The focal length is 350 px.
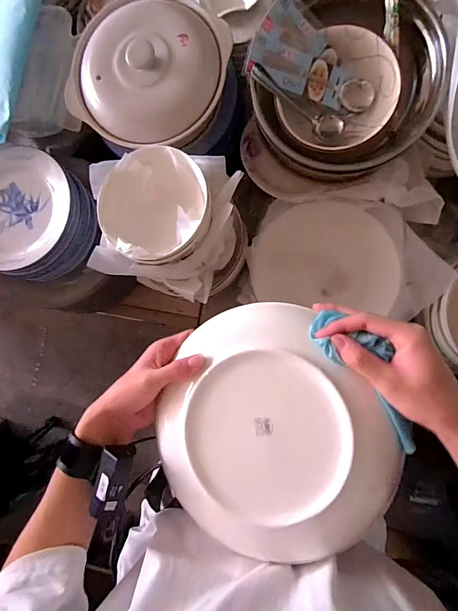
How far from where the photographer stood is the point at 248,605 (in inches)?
11.40

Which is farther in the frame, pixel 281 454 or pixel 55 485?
pixel 55 485

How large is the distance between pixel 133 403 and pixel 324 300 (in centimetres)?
39.5

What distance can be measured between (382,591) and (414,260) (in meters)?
0.455

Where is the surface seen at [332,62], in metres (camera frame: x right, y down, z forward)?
(0.153, -0.359, 0.517)

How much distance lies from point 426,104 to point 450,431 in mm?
449

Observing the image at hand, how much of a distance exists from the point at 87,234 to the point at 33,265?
10.6cm

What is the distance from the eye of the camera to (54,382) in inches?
70.70

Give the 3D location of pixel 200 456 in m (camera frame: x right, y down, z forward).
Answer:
(-0.028, 0.151, 0.348)

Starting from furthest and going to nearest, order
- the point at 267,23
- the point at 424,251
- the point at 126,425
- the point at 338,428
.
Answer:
the point at 424,251
the point at 267,23
the point at 126,425
the point at 338,428

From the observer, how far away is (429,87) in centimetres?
48.8

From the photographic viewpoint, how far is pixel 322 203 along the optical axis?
1.994ft

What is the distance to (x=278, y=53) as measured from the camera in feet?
1.629

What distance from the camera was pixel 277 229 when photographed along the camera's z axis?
24.36 inches

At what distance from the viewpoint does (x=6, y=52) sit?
1.768 ft

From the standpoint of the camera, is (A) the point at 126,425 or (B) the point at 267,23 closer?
(A) the point at 126,425

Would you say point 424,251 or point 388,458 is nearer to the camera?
point 388,458

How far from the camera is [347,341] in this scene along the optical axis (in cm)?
31.0

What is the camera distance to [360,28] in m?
0.498

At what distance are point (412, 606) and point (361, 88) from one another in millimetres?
626

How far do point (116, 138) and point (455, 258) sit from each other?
0.662 meters

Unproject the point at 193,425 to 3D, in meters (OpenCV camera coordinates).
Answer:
(-0.035, 0.121, 0.351)

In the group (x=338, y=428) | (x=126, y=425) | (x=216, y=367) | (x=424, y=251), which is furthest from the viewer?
(x=424, y=251)
